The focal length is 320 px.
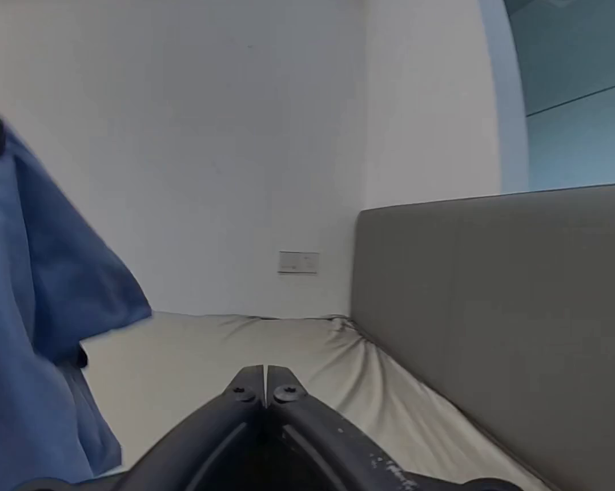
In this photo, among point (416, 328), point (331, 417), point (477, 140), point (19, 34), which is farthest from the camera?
point (19, 34)

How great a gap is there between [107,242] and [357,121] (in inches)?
50.37

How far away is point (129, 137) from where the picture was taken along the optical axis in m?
1.238

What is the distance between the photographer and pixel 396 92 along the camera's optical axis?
116.8 centimetres

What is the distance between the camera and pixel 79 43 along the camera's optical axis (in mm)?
1130

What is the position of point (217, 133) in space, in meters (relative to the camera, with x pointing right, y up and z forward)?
(-0.388, 0.491, 1.325)

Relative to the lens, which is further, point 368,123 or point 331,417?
point 368,123

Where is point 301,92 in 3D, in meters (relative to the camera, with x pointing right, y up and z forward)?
(-0.015, 0.709, 1.392)

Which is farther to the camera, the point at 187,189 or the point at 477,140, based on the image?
the point at 187,189

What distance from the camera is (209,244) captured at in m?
1.347

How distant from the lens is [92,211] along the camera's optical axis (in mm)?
1220

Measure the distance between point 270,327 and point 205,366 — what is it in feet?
1.466

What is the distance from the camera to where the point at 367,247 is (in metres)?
1.274

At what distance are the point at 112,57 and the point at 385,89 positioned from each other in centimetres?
129.1

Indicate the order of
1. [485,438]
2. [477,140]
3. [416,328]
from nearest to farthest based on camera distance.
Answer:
[485,438], [477,140], [416,328]

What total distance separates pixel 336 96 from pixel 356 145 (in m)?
0.252

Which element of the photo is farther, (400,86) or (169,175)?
(169,175)

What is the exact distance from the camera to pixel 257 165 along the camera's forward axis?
1.371 m

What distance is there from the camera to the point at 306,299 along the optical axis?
145.3 centimetres

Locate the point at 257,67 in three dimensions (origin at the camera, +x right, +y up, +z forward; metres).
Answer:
(-0.216, 0.829, 1.341)

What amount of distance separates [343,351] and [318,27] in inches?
58.57

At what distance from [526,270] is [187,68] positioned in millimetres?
1488

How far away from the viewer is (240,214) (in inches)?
53.89
